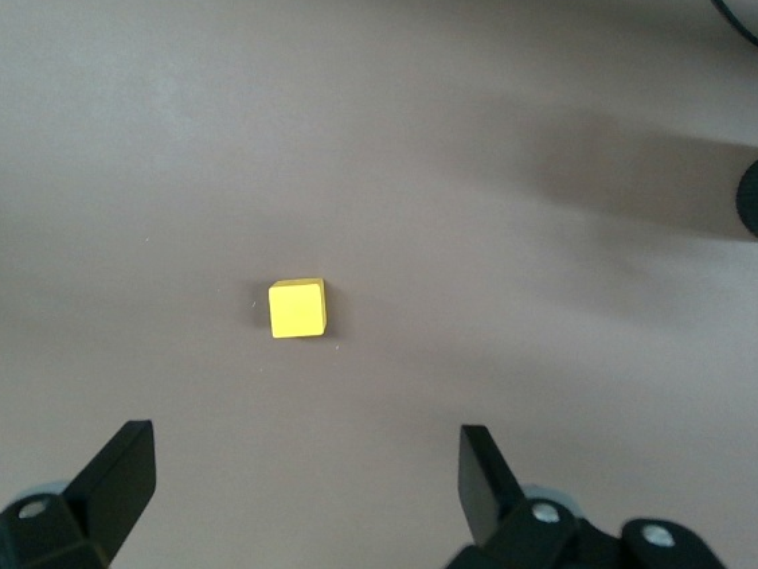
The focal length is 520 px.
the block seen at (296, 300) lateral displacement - left: 3.3 cm
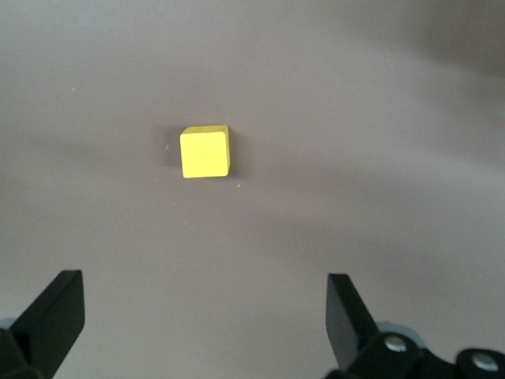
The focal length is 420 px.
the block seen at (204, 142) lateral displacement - left: 2.1 cm
